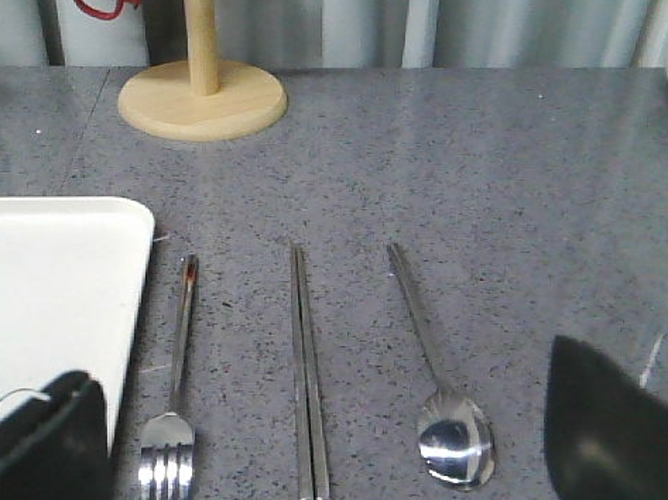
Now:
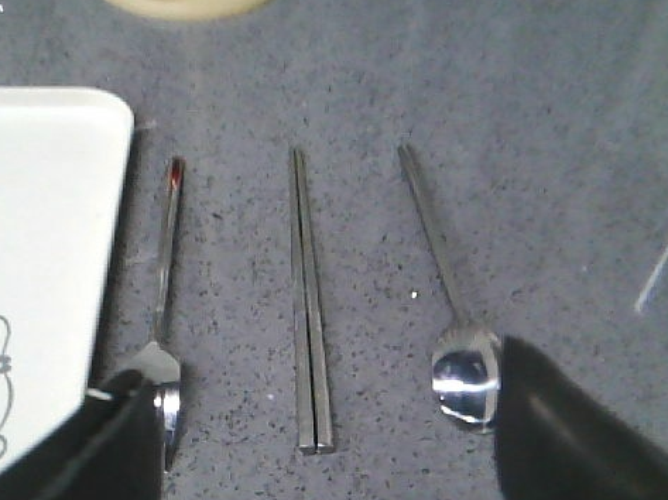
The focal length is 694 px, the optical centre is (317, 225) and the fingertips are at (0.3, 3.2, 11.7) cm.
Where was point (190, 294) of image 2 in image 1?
[203, 371]
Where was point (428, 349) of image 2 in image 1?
[415, 418]
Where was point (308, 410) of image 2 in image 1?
[307, 468]
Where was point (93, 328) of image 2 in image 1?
[116, 400]
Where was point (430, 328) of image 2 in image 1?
[416, 399]
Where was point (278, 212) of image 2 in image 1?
[281, 301]
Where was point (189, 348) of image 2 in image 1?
[202, 417]
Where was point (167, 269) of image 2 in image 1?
[182, 350]
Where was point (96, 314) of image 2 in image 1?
[119, 388]
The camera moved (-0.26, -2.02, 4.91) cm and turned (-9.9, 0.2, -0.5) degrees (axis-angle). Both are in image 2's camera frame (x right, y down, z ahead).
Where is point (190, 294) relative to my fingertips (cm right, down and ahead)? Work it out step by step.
Same point in image 1: (203, 371)
Lens distortion: small
Corrected for the turn = (203, 371) rotated by (9.9, -0.2, 0.5) degrees = (202, 248)
Shift in y = 248 - 294 = -46 px
Pixels from centre = 248 - 225 = 23 px
Depth = (focal length × move down - pixels from centre × move ahead) / shift = (694 × (-2.02) - 23 × 4.91) / (-46) = (-1401.88 - 112.93) / (-46) = -1514.81 / (-46) = 32.9 cm
Right of the camera = (x - centre x) × depth / focal length = (190 - 317) × 32.9 / 694 = -6.0 cm
Down from the camera = (y - centre y) × depth / focal length = (294 - 225) × 32.9 / 694 = 3.3 cm
From the fingertips = (right, down, depth) - fingertips = (-6.0, 3.3, 32.9) - (0.3, 3.2, 11.7) = (-6.3, 0.1, 21.2) cm
Between the fingers? no
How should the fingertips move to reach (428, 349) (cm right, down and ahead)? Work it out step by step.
Same point in image 1: (415, 418)
Lens distortion: small
Corrected for the turn = (415, 418) rotated by (9.9, -0.2, 0.5) degrees = (408, 294)
Shift in y = 294 - 349 = -55 px
Pixels from centre = 294 - 225 = 69 px
Depth = (focal length × move down - pixels from centre × move ahead) / shift = (694 × (-2.02) - 69 × 4.91) / (-55) = (-1401.88 - 338.79) / (-55) = -1740.67 / (-55) = 31.6 cm
Right of the camera = (x - centre x) × depth / focal length = (428 - 317) × 31.6 / 694 = 5.1 cm
Down from the camera = (y - centre y) × depth / focal length = (349 - 225) × 31.6 / 694 = 5.6 cm
From the fingertips = (right, down, depth) - fingertips = (5.1, 5.6, 31.6) - (0.3, 3.2, 11.7) = (4.8, 2.4, 19.9) cm
Between the fingers? no
